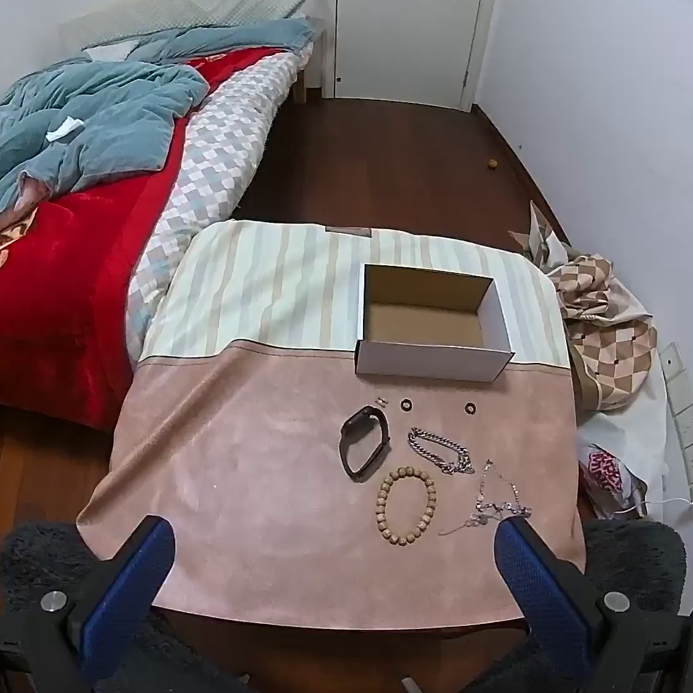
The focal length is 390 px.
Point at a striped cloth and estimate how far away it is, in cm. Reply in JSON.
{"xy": [274, 284], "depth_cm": 52.5}
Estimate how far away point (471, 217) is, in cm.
130.9
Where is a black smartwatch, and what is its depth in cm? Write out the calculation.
Position in the image: (359, 424)
Edges: (364, 407), (364, 480)
Apparent size = 480 - 407 = 73 px
True size ~ 7.9 cm
Distance = focal length * true size / apparent size = 390 * 7.9 / 73 = 42.2 cm
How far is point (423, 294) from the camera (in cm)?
49.7
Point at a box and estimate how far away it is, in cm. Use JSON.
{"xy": [426, 322], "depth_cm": 50.6}
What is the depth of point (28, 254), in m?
0.499
